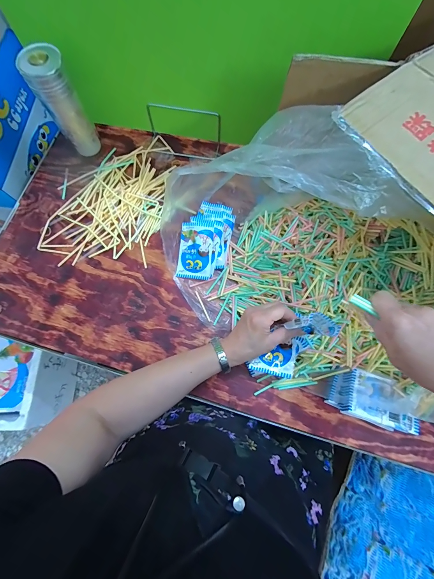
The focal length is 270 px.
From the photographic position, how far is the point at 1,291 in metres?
0.518

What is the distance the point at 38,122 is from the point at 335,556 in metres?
1.118

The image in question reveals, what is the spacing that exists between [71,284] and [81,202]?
169 mm

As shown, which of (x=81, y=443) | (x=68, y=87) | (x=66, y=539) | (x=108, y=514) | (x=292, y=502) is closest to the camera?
(x=66, y=539)

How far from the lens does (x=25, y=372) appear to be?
86.3 centimetres

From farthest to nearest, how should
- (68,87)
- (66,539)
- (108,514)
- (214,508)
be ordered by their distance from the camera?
(68,87), (214,508), (108,514), (66,539)

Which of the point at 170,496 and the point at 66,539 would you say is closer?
the point at 66,539

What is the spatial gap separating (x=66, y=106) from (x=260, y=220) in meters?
0.396

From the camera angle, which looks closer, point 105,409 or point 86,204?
point 105,409

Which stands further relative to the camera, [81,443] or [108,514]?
[81,443]

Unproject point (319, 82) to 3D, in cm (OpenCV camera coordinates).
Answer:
(12.6, -25.5, 33.4)

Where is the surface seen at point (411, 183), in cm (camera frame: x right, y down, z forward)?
(18.8, -10.2, 26.2)

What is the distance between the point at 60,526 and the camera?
19.4 cm

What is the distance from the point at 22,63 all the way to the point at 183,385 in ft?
1.763

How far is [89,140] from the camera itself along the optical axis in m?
0.551

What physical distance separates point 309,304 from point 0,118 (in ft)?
2.267

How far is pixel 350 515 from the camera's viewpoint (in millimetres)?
546

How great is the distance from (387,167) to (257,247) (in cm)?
25.8

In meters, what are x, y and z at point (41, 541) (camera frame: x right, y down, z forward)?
(-0.118, 0.170, 0.183)

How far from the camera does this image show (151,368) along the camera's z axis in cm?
37.7

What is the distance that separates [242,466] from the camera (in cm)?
33.7

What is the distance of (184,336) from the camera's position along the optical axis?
49.0cm

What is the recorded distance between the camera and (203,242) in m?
0.504
